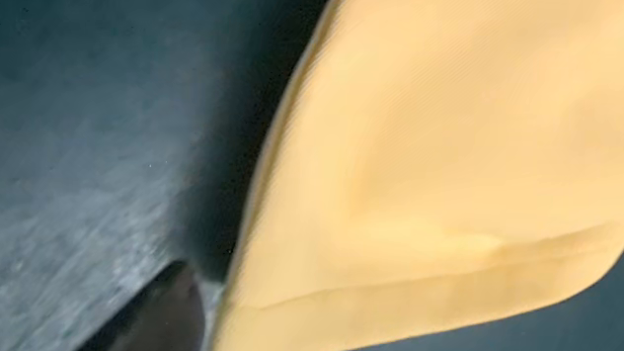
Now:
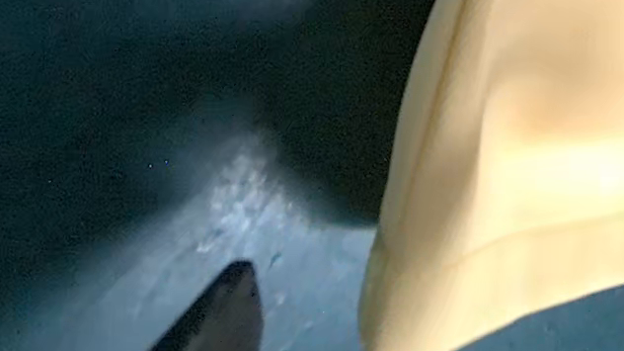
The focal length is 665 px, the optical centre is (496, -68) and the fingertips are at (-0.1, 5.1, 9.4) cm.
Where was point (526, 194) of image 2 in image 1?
[354, 259]
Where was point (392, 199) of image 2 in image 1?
[234, 264]
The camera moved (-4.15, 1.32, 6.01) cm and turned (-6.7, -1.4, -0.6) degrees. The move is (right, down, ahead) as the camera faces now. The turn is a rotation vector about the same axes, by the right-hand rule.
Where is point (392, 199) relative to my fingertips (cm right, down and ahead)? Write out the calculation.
In image 1: (234, 264)
Lens distortion: small
With the camera's turn undone = (234, 264) rotated by (6.7, 1.4, 0.6) degrees = (262, 167)
Parallax in x = 262 - 392 = -130 px
Pixels from centre = 262 - 496 = -234 px
Depth = (focal length * move right - pixels from centre * move ahead) / parallax = (665 * (-4.15) - (-234) * 6.01) / (-130) = (-2759.75 - (-1406.34)) / (-130) = -1353.41 / (-130) = 10.4 cm
Right of the camera ~ -1.6 cm
Down from the camera ~ 3.9 cm
From the fingertips = (right, down, depth) - fingertips = (-1.6, 3.9, 10.4) - (-0.1, 5.1, 9.4) = (-1.5, -1.2, 1.0) cm
Between the fingers? maybe
